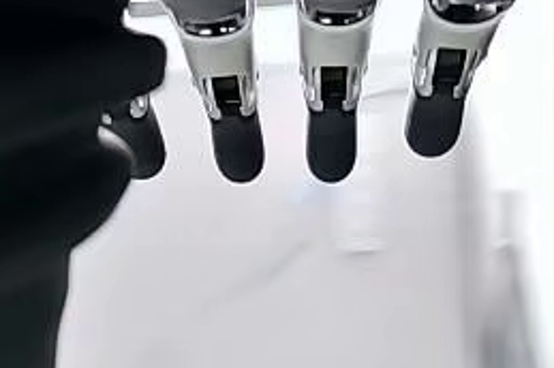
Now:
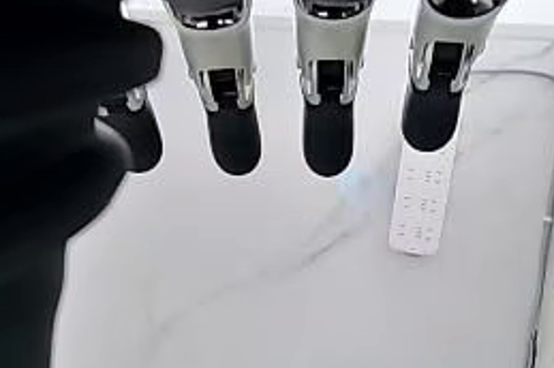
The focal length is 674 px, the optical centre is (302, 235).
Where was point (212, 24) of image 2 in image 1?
on the gripper
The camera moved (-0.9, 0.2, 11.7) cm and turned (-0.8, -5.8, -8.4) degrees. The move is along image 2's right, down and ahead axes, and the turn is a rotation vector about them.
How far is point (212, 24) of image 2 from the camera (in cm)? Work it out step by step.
Same point in image 1: it moves with the camera, so can't triangulate
Depth ≈ 14.3 cm
